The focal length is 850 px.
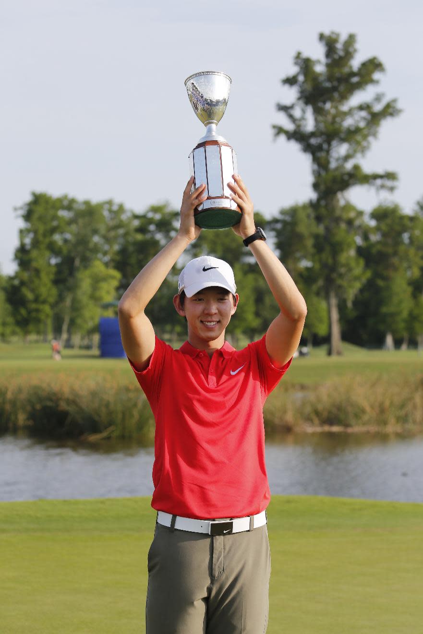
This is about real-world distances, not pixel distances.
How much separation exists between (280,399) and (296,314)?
17.8 m

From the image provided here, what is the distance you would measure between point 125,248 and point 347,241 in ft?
100.0

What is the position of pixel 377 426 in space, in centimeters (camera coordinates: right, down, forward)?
(397, 263, 2034)

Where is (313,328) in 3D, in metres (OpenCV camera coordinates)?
(8.48, 0.96, 70.69)

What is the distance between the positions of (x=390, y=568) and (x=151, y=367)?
3.13m

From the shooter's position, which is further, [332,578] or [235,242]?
[235,242]

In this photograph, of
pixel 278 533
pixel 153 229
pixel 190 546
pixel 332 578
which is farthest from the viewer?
pixel 153 229

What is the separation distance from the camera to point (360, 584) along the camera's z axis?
4738 mm

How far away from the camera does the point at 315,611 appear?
423cm

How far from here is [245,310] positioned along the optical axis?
65.0 m

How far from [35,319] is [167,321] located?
10412 mm

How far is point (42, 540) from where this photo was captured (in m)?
6.11

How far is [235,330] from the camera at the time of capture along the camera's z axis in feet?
210

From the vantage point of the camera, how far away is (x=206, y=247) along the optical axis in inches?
2709

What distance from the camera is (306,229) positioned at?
68.9m

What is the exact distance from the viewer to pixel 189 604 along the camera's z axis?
2.41m

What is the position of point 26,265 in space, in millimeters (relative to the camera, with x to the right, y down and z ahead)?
(-14760, -4130, 67562)

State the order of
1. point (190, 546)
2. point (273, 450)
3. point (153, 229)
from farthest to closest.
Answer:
point (153, 229) → point (273, 450) → point (190, 546)

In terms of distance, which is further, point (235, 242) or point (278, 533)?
point (235, 242)

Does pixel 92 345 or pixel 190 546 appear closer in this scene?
pixel 190 546

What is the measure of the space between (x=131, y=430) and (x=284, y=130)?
31.1m

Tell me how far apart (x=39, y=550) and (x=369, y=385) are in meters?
16.1

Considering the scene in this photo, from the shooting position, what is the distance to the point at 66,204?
243ft
